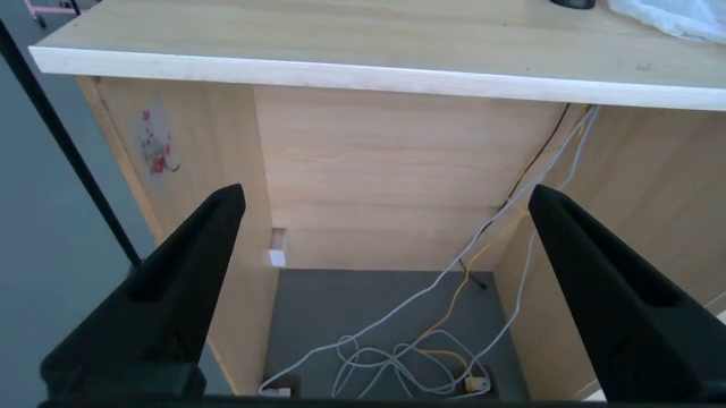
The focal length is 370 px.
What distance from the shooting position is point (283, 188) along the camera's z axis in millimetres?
1022

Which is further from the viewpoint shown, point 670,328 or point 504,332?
point 504,332

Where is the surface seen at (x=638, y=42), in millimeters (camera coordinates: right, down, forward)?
(252, -160, 349)

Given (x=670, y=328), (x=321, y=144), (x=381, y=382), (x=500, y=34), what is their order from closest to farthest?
(x=670, y=328) → (x=500, y=34) → (x=321, y=144) → (x=381, y=382)

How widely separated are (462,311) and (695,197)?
0.74 m

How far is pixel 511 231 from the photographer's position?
3.945 ft

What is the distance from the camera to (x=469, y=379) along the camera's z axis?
1.11 m

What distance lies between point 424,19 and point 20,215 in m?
1.66

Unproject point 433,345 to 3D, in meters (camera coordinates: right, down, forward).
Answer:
(0.209, 0.404, 1.170)

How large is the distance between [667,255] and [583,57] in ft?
1.85

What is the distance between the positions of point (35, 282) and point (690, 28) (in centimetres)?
171.3

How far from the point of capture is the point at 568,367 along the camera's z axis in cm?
94.3

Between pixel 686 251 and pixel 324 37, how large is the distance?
2.334 feet

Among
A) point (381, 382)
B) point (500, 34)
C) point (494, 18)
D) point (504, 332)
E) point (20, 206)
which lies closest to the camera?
point (500, 34)

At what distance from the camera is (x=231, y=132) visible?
2.181 feet

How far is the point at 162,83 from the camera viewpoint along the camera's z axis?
39.2 centimetres

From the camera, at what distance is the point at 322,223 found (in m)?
1.14

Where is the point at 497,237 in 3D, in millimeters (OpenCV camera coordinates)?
(422, 75, 1218)

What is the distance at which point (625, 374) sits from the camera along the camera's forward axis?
0.09 metres

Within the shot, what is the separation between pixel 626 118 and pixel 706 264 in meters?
0.32

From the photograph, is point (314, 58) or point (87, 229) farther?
point (87, 229)

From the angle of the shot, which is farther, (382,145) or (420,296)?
(420,296)

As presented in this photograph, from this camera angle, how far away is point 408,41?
0.30 metres
